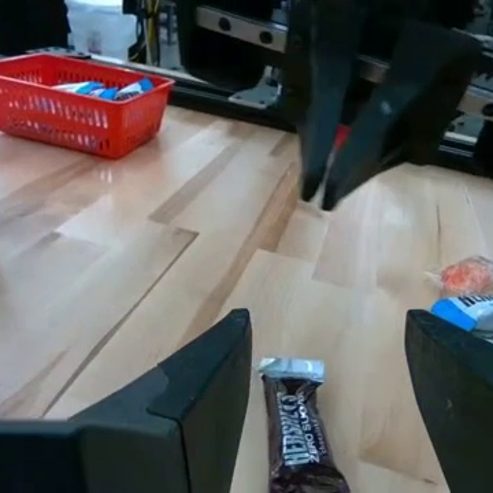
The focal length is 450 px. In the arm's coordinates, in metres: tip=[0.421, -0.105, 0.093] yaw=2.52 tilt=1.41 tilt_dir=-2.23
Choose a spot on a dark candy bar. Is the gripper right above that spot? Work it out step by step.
Dark candy bar: at (296, 427)
Spot straight below the gripper: below the picture
Gap right in the picture ~ 0.011 m
Gap up in the picture ~ 0.040 m
Picture right, in the arm's axes = (cos(yaw), sin(yaw)) = (cos(2.52), sin(2.52)) = (-0.813, 0.582)
Picture up, in the arm's axes = (-sin(yaw), cos(yaw)) = (-0.582, -0.813)
Move = gap right * picture right + gap up * picture up = 0.011 * (-0.813, 0.582) + 0.040 * (-0.582, -0.813) = (-0.032, -0.026) m
Goal = tip + move = (0.421, -0.105) + (-0.032, -0.026) = (0.389, -0.131) m
Distance to move = sqrt((-0.032)**2 + (-0.026)**2) = 0.041 m
Lined up (within 0.02 m)? 0.041 >= 0.02, so no
